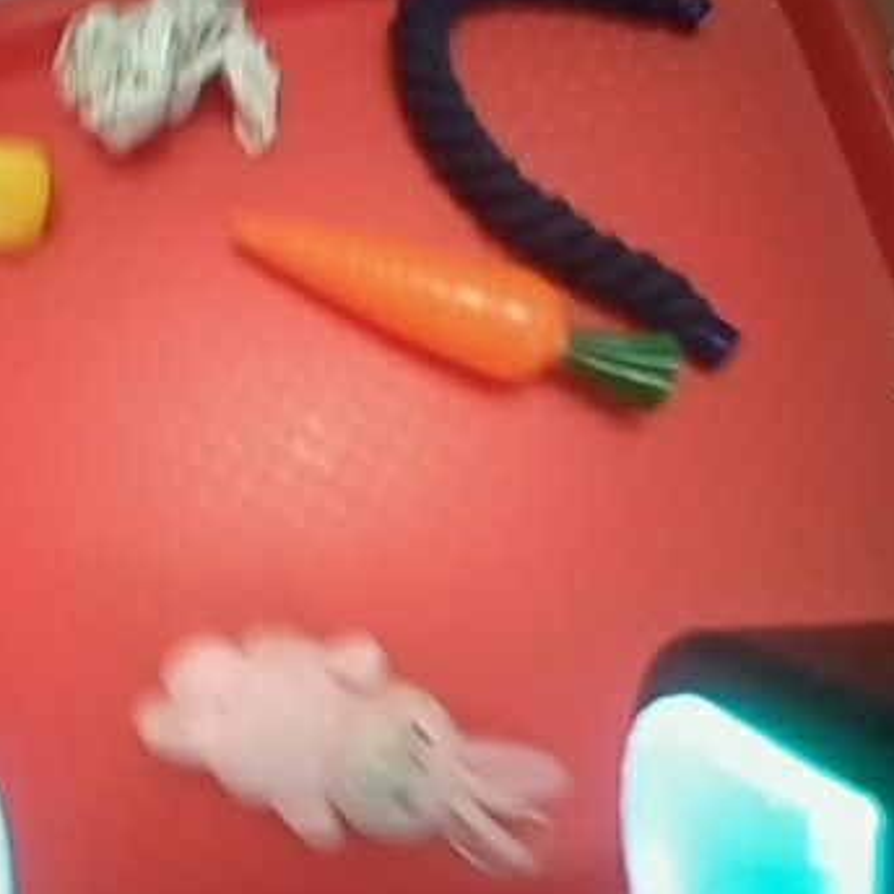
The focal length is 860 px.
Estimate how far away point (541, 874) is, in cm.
22.5
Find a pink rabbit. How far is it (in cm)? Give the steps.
Location: (336, 752)
Edge pixels: (306, 840), (401, 679)
Size in pixels = √((401 − 306)² + (840 − 679)²) = 187 px
Actual size ≈ 4.6 cm
Depth = focal length × actual size ÷ size in pixels = 860 × 4.6 ÷ 187 = 21.2 cm
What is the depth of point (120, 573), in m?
0.236
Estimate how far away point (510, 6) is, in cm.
27.0
